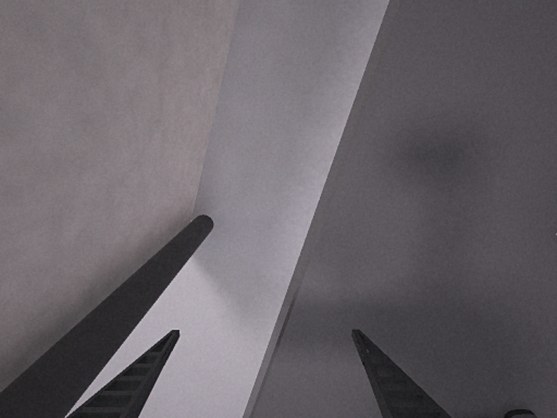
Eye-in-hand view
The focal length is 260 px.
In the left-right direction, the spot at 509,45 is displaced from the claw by thirteen centimetres right.
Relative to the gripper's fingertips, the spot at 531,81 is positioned fourteen centimetres right, fourteen centimetres up and two centimetres forward.
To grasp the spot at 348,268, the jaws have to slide right.
